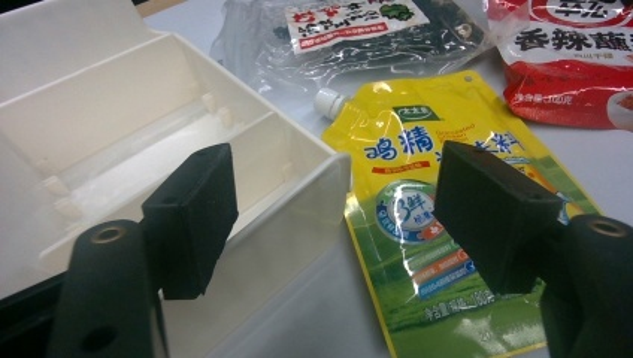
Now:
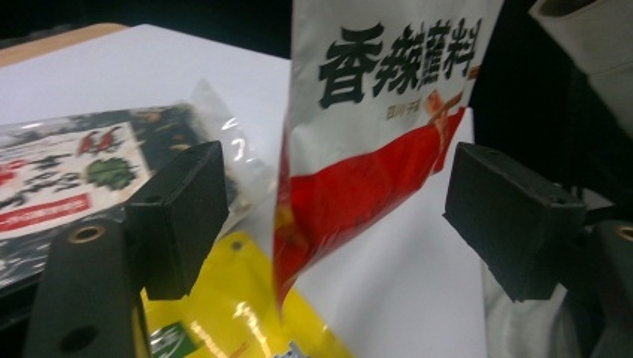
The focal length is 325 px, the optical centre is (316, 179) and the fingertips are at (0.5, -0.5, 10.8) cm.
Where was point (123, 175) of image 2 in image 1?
[405, 13]
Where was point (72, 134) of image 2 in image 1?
out of view
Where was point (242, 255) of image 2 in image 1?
[473, 85]
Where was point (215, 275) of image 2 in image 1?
[453, 90]
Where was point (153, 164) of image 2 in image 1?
[423, 8]
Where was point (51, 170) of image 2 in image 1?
[357, 10]
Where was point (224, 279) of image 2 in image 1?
[459, 94]
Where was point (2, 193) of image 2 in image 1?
[336, 18]
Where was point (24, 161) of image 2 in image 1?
[339, 5]
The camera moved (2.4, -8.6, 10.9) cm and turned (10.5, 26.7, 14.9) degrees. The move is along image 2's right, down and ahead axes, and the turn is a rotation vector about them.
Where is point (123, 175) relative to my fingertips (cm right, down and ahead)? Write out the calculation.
Same point in image 1: (405, 13)
Lens distortion: small
Without the rotation = (405, 13) rotated by (-10.5, -26.7, -14.9) degrees = (215, 85)
Disparity in x = 215 - 123 = 92 px
Pixels from centre = 215 - 316 = -101 px
Depth = (focal length × move right - pixels from centre × move ahead) / disparity = (325 × 2.4 - (-101) × 10.9) / 92 = (780 - (-1100.9)) / 92 = 1880.9 / 92 = 20.4 cm
Right of the camera = (x - centre x) × depth / focal length = (123 - 316) × 20.4 / 325 = -12.1 cm
Down from the camera = (y - centre y) × depth / focal length = (175 - 179) × 20.4 / 325 = -0.3 cm
Offset = (right, down, depth) - fingertips = (-12.1, -0.3, 20.4) - (0.5, -0.5, 10.8) = (-12.6, 0.2, 9.6) cm
Between the fingers? no
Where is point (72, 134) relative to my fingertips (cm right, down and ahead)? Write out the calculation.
Same point in image 1: out of view, so can't triangulate
Estimated depth ≈ 24.0 cm
Right of the camera ≈ -18.2 cm
Down from the camera ≈ -3.3 cm
Offset = (right, down, depth) - fingertips = (-18.2, -3.3, 24.0) - (0.5, -0.5, 10.8) = (-18.7, -2.8, 13.2) cm
Between the fingers? no
